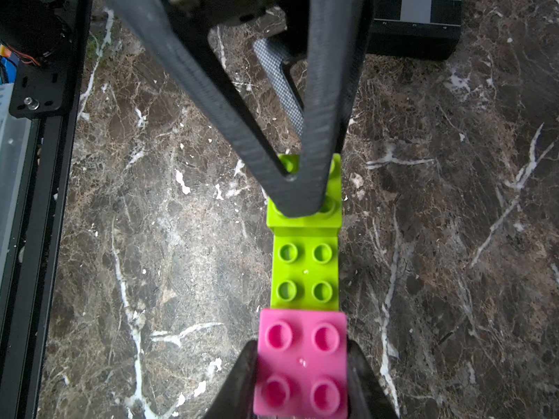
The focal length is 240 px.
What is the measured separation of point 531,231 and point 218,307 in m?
0.314

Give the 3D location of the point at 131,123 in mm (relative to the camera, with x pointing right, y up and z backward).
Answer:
(-178, 98, -305)

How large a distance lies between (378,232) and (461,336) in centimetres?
11.2

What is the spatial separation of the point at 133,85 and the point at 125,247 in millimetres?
194

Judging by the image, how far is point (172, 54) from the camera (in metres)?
0.067

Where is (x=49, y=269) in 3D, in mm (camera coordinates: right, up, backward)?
(-246, -61, -273)

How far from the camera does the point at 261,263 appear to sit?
24.0 cm

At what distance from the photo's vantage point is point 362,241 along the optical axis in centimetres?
23.0

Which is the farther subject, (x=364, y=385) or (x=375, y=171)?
(x=375, y=171)

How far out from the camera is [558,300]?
0.191m

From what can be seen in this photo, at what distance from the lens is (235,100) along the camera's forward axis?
7.6 centimetres

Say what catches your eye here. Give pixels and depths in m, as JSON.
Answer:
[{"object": "pink brick", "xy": [302, 362], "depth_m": 0.079}]

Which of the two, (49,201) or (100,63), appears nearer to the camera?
(49,201)

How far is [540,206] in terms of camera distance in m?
0.211

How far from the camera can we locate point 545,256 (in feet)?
0.658

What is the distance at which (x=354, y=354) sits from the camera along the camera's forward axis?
0.079m

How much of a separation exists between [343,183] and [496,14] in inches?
10.81

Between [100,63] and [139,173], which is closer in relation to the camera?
[139,173]
